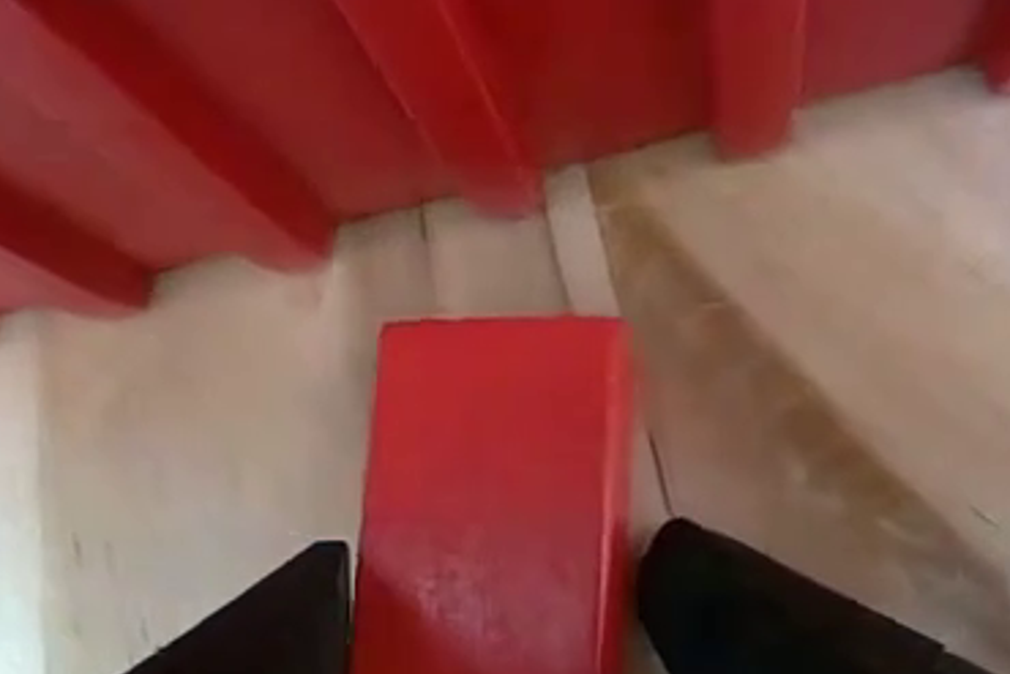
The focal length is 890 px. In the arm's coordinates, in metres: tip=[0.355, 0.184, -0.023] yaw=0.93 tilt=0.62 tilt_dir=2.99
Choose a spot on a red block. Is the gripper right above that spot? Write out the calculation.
Red block: pixel (487, 588)
Going straight down, the gripper lands at: (545, 587)
Gap right in the image ≈ -0.004 m
Gap up in the image ≈ -0.001 m
Image right, in the arm's axes = (cos(yaw), sin(yaw)) = (cos(0.93), sin(0.93)) = (0.598, 0.802)
Image up, in the arm's axes = (-sin(yaw), cos(yaw)) = (-0.802, 0.598)
Move = gap right × image right + gap up × image up = -0.004 × (0.598, 0.802) + (-0.001) × (-0.802, 0.598) = (-0.002, -0.004) m
Goal = tip + move = (0.355, 0.184) + (-0.002, -0.004) = (0.353, 0.180) m
Distance to move = √((-0.002)² + (-0.004)²) = 0.004 m
Lined up (within 0.02 m)? 0.004 < 0.02, so yes
